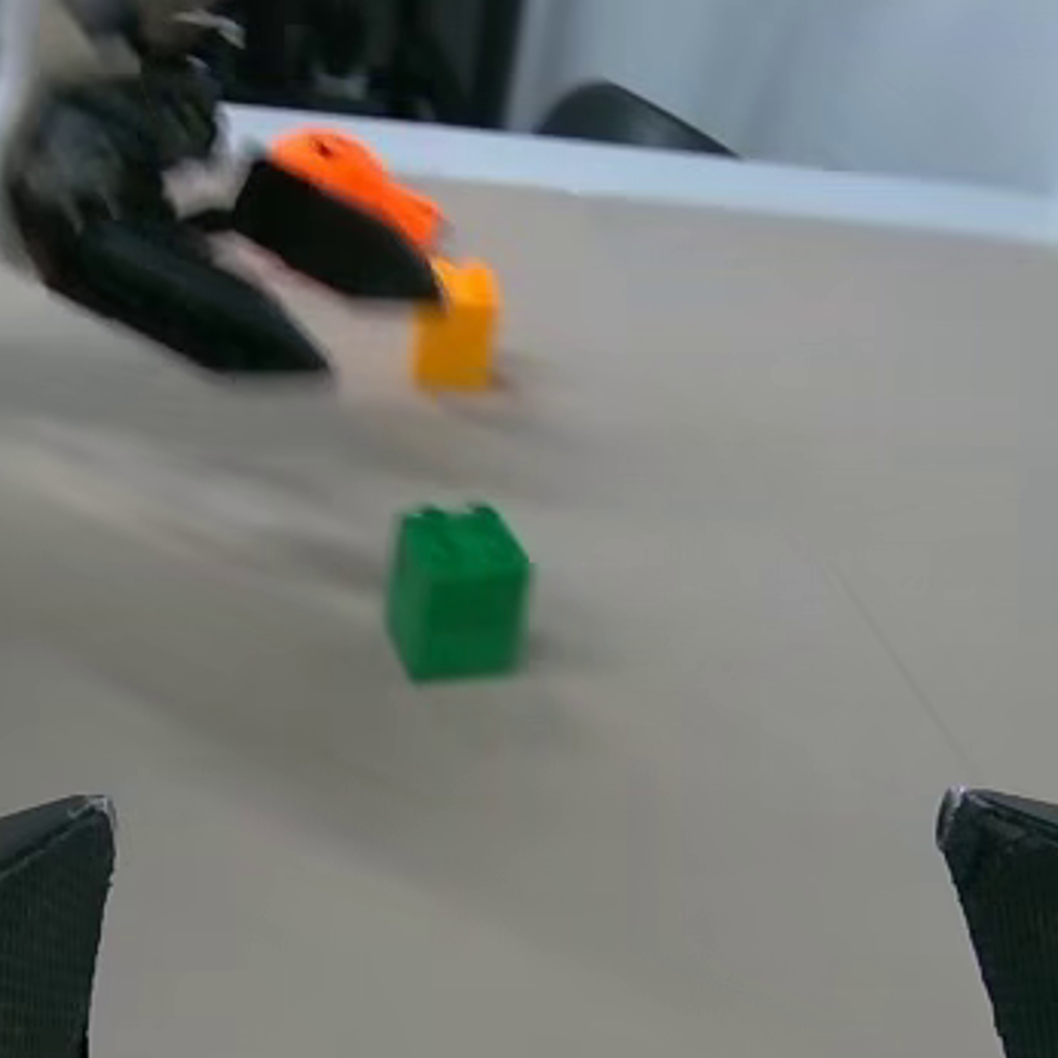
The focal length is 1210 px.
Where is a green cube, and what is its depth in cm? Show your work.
Location: (463, 573)
Opposite edges: (460, 512), (460, 677)
Apparent size = 677 − 512 = 165 px
Real size ≈ 4.5 cm
Distance = focal length × real size / apparent size = 1210 × 4.5 / 165 = 33.0 cm
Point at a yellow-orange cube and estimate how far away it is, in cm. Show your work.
Location: (463, 334)
Opposite edges: (452, 390), (462, 263)
Apparent size = √((462 − 452)² + (390 − 263)²) = 127 px
Real size ≈ 4.8 cm
Distance = focal length × real size / apparent size = 1210 × 4.8 / 127 = 45.7 cm
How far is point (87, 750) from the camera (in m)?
0.299
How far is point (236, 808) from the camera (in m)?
0.290
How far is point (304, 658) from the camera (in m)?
0.339
